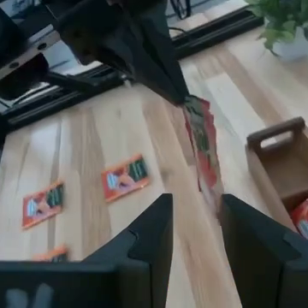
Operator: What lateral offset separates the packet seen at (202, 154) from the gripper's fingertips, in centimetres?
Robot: Right 0.8 centimeters
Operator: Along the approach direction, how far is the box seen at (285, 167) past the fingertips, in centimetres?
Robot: 23.5 centimeters
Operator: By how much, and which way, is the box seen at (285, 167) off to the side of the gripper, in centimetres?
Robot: Right 13.8 centimeters
